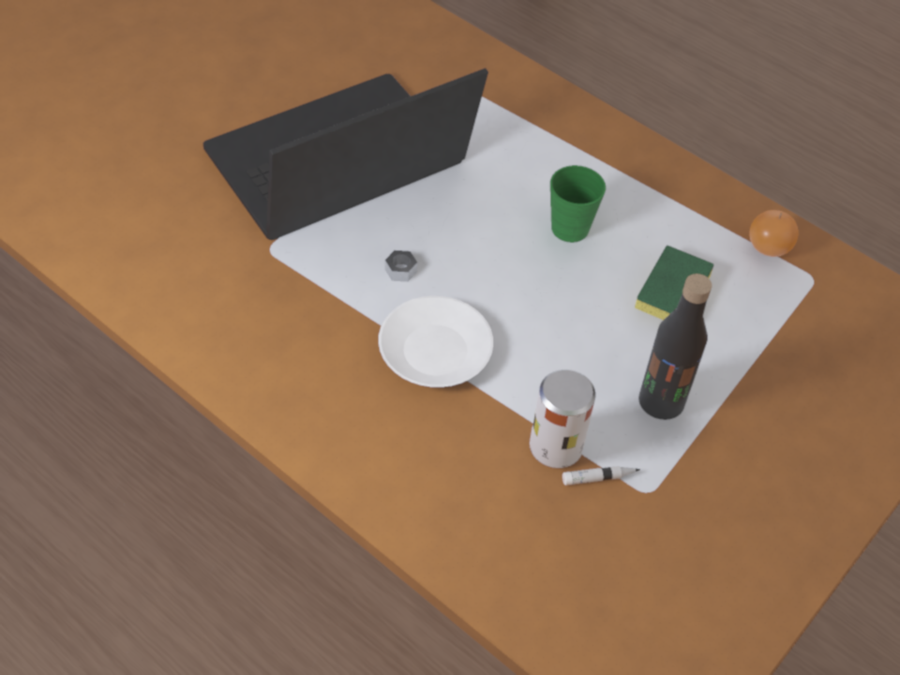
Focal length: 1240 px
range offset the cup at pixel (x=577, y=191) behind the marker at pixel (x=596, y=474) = 0.25 m
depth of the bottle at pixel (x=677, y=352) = 1.45 m
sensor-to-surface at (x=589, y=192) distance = 1.73 m
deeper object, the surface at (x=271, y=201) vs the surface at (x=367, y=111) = the surface at (x=367, y=111)
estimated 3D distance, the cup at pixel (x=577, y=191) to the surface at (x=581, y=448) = 0.42 m
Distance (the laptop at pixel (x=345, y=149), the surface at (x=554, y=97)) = 0.45 m
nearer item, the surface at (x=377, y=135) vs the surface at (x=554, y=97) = the surface at (x=377, y=135)
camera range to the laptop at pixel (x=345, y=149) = 1.62 m
